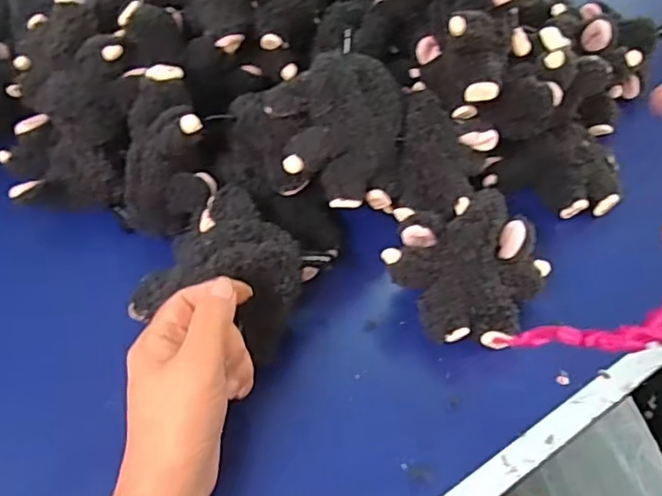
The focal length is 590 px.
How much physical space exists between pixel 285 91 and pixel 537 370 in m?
0.279

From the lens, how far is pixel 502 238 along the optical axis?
0.444m

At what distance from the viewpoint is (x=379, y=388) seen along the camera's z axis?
16.34 inches

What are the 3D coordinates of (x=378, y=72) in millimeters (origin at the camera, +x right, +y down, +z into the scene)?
(37, -139, 463)

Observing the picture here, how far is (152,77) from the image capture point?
1.496 ft

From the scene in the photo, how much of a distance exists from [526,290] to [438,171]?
113mm

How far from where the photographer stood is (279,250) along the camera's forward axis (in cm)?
40.4

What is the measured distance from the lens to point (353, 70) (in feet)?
1.481

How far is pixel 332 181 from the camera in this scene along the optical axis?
0.447 metres

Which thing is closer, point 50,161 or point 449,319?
point 449,319

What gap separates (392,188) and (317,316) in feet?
0.384

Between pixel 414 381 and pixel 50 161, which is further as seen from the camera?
pixel 50 161

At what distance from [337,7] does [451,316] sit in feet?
0.998

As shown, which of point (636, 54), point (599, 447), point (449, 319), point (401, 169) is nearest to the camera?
point (449, 319)

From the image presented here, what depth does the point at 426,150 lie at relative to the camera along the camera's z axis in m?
0.467

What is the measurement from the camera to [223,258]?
399mm

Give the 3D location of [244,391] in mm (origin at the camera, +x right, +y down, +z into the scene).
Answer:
(-55, 91, 376)

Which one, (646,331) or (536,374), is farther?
(536,374)

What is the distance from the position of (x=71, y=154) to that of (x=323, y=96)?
8.93 inches

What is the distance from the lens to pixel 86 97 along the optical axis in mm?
476

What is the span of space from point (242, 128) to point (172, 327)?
18.7cm

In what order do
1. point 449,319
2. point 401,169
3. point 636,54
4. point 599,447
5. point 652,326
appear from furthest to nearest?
point 599,447, point 636,54, point 401,169, point 449,319, point 652,326

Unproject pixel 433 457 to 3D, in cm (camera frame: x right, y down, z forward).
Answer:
(6.7, 13.6, 38.6)
